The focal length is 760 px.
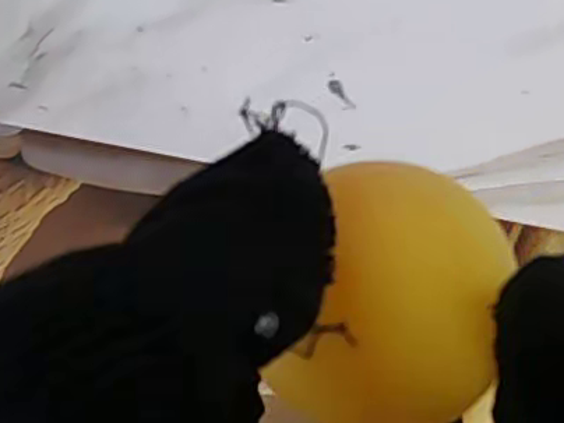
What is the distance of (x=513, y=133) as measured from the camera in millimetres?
374

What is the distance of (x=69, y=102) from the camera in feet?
1.859

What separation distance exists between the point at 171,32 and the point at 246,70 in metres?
0.044

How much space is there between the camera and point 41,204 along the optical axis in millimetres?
834

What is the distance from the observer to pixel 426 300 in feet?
0.364

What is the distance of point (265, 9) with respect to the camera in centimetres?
36.3

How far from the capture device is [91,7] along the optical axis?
428mm

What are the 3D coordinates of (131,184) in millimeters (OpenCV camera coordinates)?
(-148, -23, 758)

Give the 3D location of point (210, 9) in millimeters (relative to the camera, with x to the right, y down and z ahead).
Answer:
(-35, -94, 382)

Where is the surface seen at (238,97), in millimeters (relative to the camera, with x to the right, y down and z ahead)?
(-26, -64, 457)

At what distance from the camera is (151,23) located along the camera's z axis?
41.8 centimetres

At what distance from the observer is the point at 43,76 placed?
537 millimetres

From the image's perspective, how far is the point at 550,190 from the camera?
40.4 centimetres
